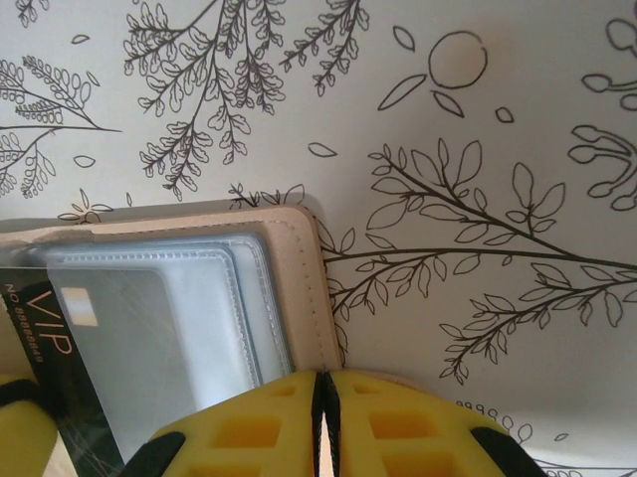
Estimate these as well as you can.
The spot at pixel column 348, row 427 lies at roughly 6.4 cm from the camera.
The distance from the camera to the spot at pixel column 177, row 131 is 8.3 cm.
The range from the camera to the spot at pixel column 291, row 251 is 8.3 cm.
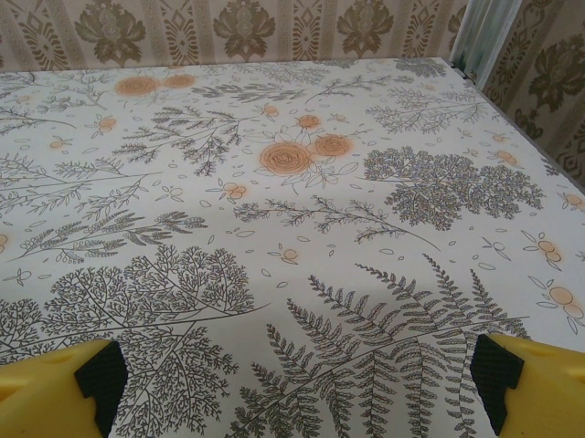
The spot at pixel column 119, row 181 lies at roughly 25.1 cm from the camera.
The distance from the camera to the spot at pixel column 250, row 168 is 26.7 cm.
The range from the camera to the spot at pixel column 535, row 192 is 26.2 cm.
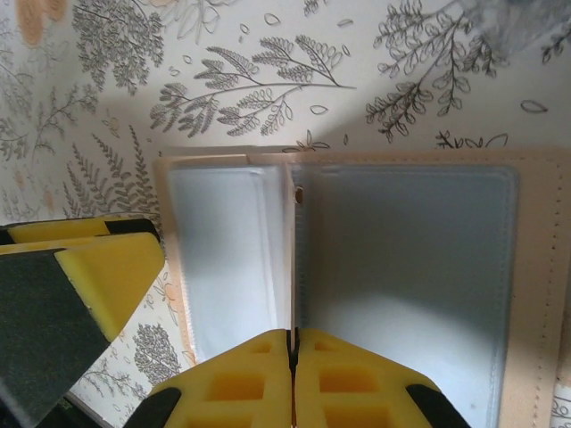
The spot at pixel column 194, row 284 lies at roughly 17.3 cm from the camera.
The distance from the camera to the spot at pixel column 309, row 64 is 11.8 cm.
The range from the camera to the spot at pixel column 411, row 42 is 9.7 cm.
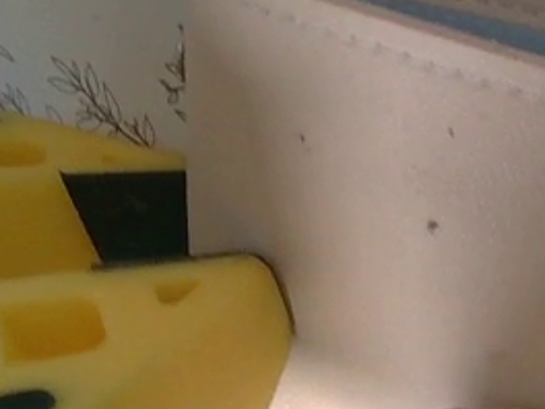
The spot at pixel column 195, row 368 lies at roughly 8.9 cm from the camera.
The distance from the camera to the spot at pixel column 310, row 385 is 11.0 cm.
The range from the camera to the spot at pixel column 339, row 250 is 9.6 cm.
